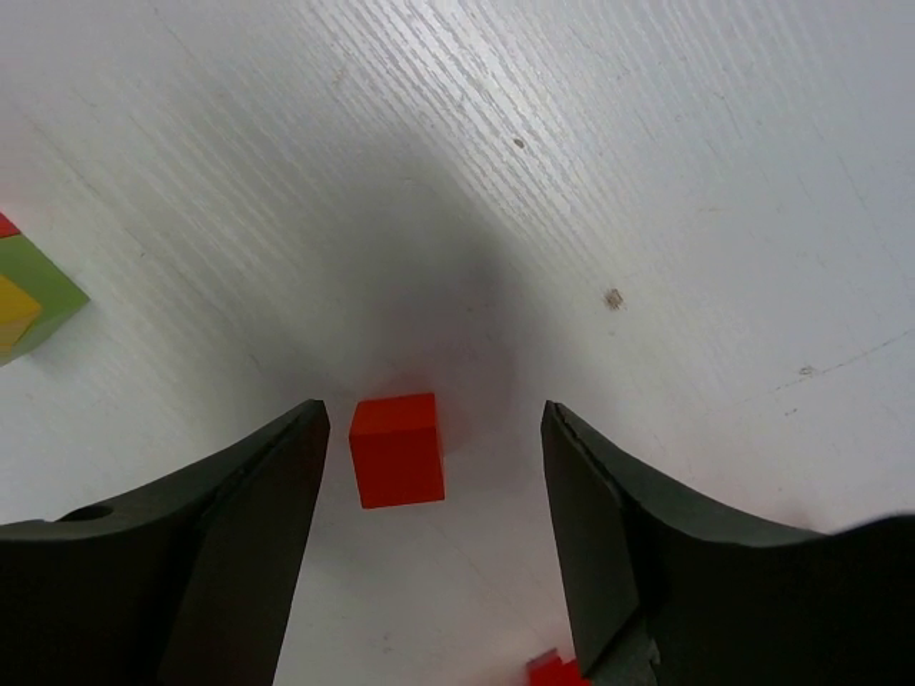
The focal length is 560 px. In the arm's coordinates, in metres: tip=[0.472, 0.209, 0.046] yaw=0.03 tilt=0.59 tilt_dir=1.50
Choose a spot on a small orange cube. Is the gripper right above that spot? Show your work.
Small orange cube: pixel (396, 449)
Going straight down, the gripper lands at: (431, 374)
Error right in the image ≈ -0.010 m
Error up in the image ≈ -0.013 m
Image right, in the arm's axes = (cos(yaw), sin(yaw)) = (cos(0.03), sin(0.03)) = (1.000, 0.030)
Image up, in the arm's axes = (-sin(yaw), cos(yaw)) = (-0.030, 1.000)
Move = error right · image right + error up · image up = -0.010 · (1.000, 0.030) + (-0.013) · (-0.030, 1.000) = (-0.010, -0.013) m
Goal = tip + move = (0.472, 0.209) + (-0.010, -0.013) = (0.462, 0.196) m
Distance to move = √((-0.010)² + (-0.013)²) = 0.016 m
Lined up (within 0.02 m)? 0.016 < 0.02, so yes
